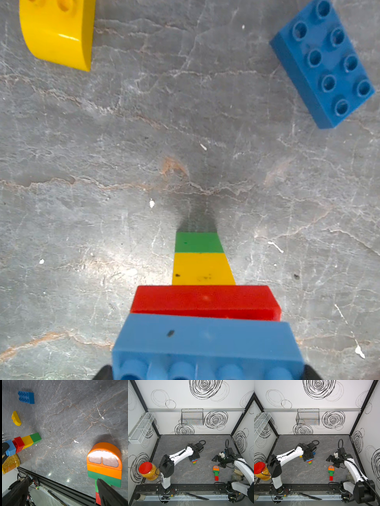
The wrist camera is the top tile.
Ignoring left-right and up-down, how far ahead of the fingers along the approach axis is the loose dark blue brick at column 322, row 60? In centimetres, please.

11.5

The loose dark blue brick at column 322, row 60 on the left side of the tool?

No.

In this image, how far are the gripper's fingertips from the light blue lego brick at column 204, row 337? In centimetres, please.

1.5

